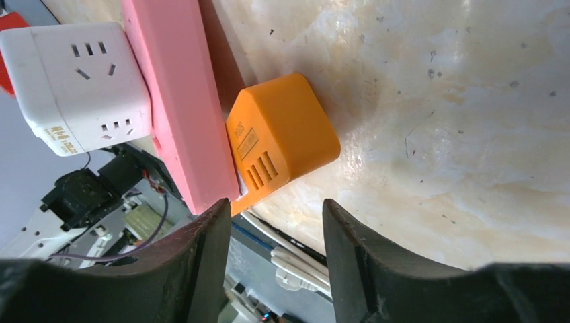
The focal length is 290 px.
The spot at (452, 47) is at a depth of 9.5 cm.
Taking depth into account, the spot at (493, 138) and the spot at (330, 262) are 7.8 cm apart.
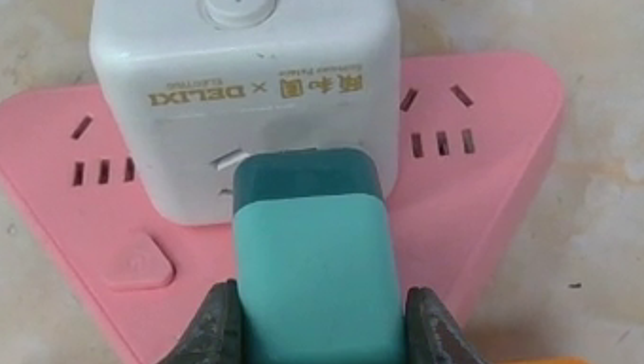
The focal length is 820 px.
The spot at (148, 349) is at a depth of 18.2 cm.
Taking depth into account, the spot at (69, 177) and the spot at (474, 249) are 10.0 cm apart.
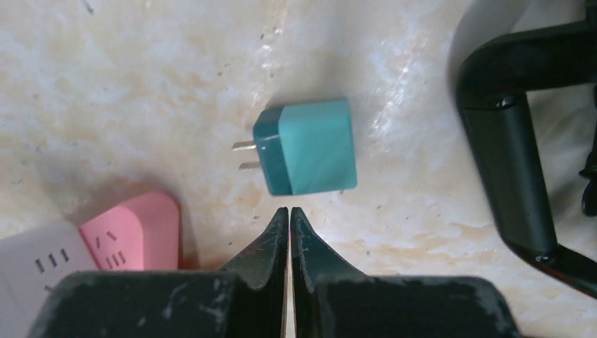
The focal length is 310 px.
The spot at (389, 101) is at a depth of 14.9 cm.
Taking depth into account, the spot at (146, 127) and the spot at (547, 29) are 18.5 cm apart.
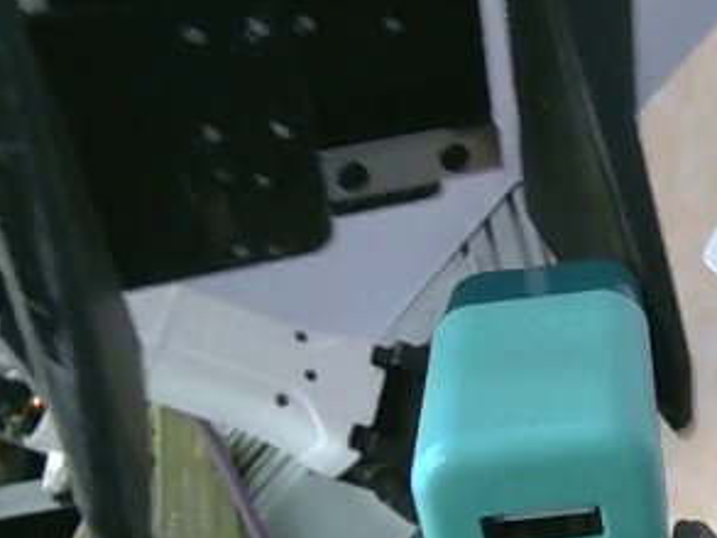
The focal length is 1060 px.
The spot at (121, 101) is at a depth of 18.2 cm.
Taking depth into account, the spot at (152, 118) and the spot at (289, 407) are 37.8 cm apart.
